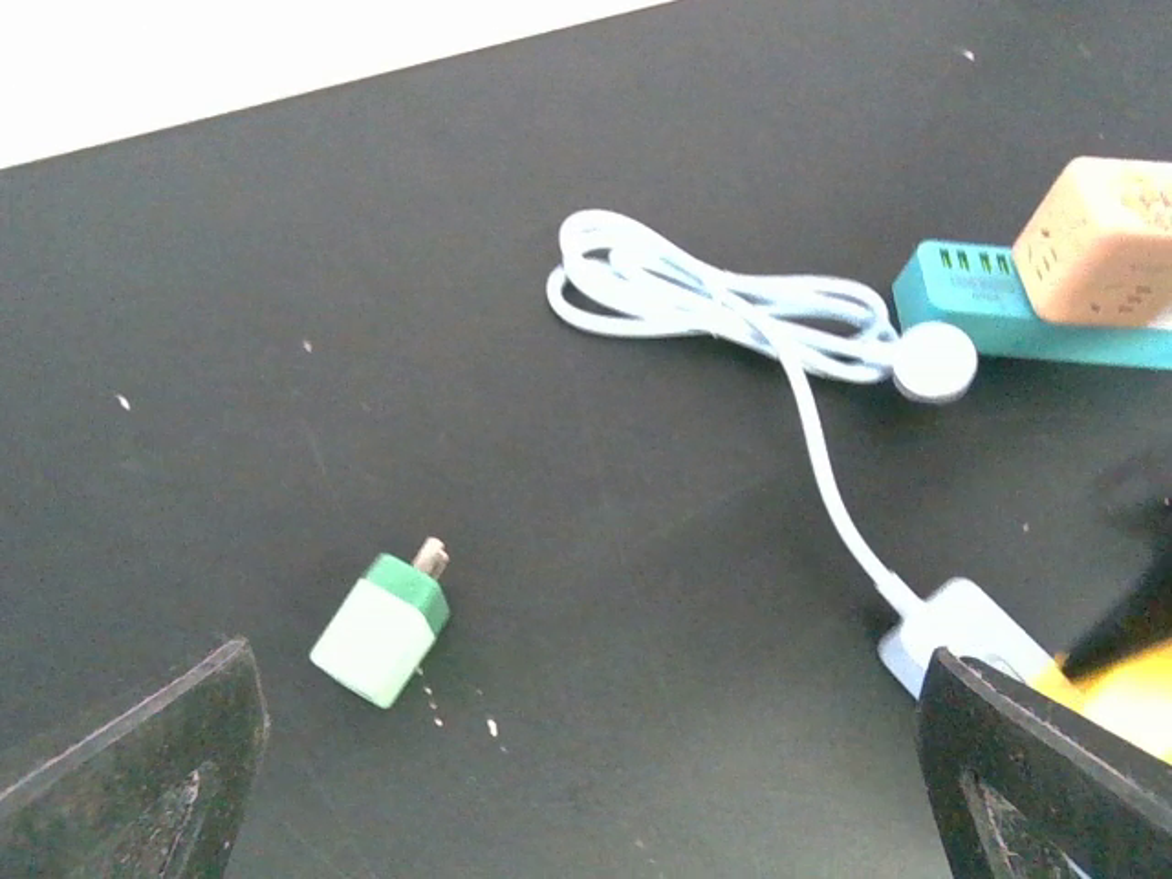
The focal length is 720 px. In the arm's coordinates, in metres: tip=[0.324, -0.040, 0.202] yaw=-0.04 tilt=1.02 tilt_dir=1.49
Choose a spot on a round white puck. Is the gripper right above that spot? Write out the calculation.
Round white puck: pixel (934, 363)
Spot straight below the gripper: (557, 825)
Gap right in the image ≈ 0.173 m
Gap up in the image ≈ 0.196 m
Image right, in the arm's axes = (cos(yaw), sin(yaw)) = (cos(-0.04), sin(-0.04)) = (0.999, -0.040)
Image up, in the arm's axes = (-sin(yaw), cos(yaw)) = (0.040, 0.999)
Move = gap right × image right + gap up × image up = 0.173 × (0.999, -0.040) + 0.196 × (0.040, 0.999) = (0.181, 0.189) m
New position = tip + move = (0.324, -0.040) + (0.181, 0.189) = (0.505, 0.149) m
Distance to move = √(0.181² + 0.189²) = 0.262 m
Lined up (within 0.02 m)? 0.262 ≥ 0.02, so no
